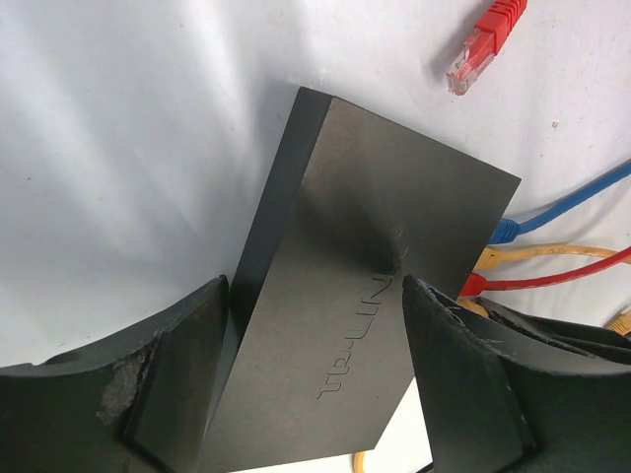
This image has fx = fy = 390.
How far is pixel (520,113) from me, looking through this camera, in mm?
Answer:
179 mm
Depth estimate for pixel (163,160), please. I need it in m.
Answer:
0.121 m
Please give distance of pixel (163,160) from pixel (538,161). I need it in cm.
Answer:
18.3 cm
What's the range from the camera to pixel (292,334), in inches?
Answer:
5.7 in
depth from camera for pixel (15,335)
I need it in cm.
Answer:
12.4 cm
